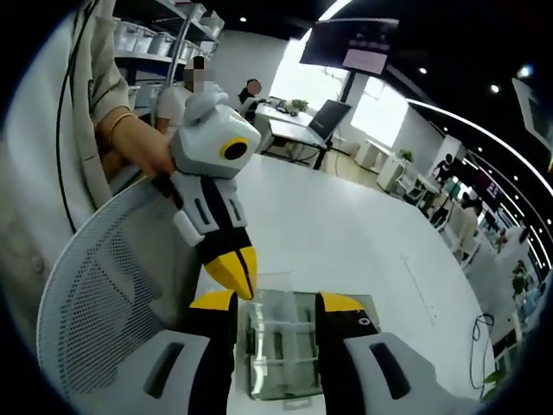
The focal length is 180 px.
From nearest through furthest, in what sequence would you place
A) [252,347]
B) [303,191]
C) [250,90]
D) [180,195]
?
[180,195]
[252,347]
[303,191]
[250,90]

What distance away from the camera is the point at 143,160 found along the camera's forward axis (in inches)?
6.41

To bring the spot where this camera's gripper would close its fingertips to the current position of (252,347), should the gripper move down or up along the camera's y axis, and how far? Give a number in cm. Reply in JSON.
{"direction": "down", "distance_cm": 10.2}

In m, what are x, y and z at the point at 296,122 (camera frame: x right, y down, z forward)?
(0.252, -1.131, 2.119)

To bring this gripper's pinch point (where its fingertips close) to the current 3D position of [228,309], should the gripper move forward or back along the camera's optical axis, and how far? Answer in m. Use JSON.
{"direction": "back", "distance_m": 0.044}

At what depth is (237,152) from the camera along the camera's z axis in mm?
160

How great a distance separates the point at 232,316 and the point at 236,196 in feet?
0.462

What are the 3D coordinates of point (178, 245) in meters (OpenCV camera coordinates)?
(-0.161, 0.055, 0.265)

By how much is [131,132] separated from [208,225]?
0.159m

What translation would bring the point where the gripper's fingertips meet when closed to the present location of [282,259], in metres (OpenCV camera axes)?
(0.006, 0.035, 0.233)

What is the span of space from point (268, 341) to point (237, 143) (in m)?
0.260

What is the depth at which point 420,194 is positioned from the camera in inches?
106.89

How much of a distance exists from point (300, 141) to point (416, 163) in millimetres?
5722

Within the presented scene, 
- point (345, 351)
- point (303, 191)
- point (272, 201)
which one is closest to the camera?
point (345, 351)

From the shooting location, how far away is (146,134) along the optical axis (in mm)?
161

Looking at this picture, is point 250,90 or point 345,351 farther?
point 250,90

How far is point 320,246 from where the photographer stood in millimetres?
422

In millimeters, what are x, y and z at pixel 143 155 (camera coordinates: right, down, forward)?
(-153, -64, 161)

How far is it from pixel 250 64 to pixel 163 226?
4776 millimetres

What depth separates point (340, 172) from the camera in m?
3.300

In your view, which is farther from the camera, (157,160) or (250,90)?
(250,90)

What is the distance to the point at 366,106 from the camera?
12.769 ft

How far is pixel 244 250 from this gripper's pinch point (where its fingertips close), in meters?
0.061

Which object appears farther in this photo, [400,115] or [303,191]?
[400,115]

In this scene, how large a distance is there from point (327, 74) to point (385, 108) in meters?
1.862

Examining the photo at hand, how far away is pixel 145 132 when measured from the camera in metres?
0.161

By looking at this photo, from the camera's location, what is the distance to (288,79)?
364.2 centimetres
